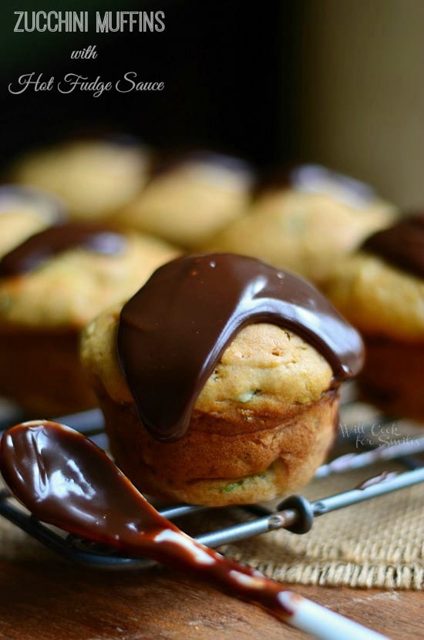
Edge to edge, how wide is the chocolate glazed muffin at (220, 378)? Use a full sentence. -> From the image, the width of the chocolate glazed muffin at (220, 378) is estimated at 0.06 meters.
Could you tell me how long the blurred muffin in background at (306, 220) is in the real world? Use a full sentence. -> The real-world length of the blurred muffin in background at (306, 220) comes to approximately 0.07 meters.
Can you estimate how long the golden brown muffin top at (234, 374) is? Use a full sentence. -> At full length, the golden brown muffin top at (234, 374) measures close to 0.06 meters.
